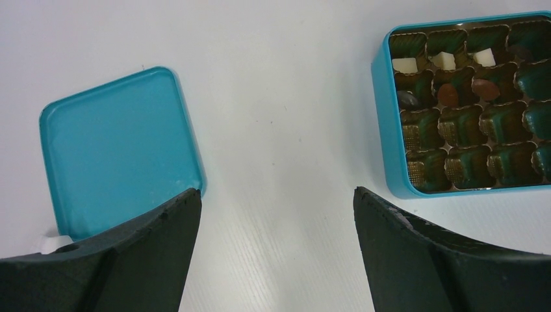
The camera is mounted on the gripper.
**Question:** To grab the round dark chocolate near (485, 88), do I steer left or right?
A: right
B: left
**Answer:** A

**Question:** What is the separation between the fingertips and the lid?
A: 283 millimeters
B: 174 millimeters
C: 106 millimeters
**Answer:** A

**Question:** Is the round dark chocolate near (485, 88) still farther away than 400 millimeters along the line the tool tip is pointing?
A: Yes
B: No
**Answer:** B

